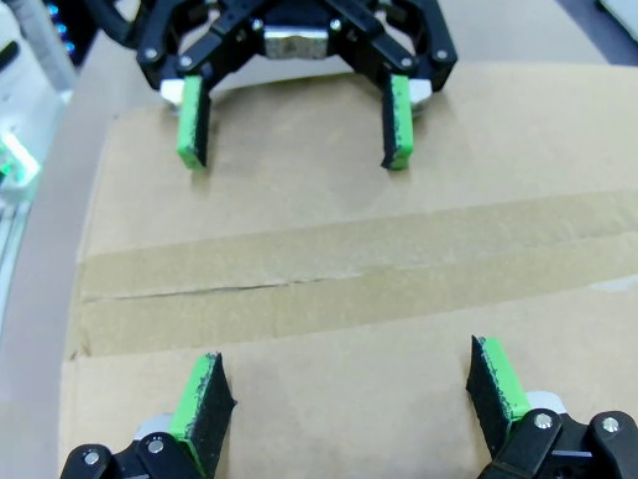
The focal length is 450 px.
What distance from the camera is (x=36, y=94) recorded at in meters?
0.55

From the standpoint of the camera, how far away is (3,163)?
574 mm

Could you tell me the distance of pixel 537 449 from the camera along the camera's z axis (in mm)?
91

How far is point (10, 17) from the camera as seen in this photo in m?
0.45

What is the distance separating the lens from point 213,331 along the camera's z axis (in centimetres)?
17.8

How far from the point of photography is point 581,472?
0.09 meters

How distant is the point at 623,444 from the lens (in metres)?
0.09

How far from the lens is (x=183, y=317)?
0.600 ft

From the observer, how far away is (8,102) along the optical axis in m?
0.51
